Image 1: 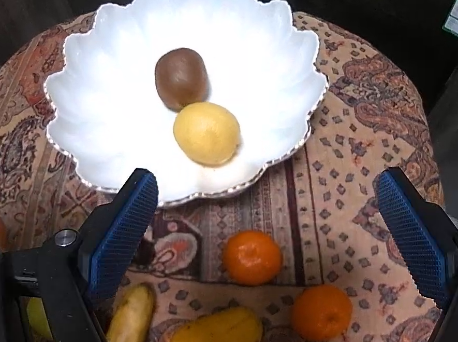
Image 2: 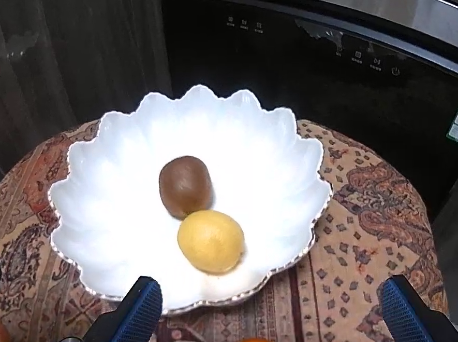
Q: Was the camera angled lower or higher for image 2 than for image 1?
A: higher
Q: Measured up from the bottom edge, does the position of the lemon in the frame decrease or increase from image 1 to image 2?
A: decrease
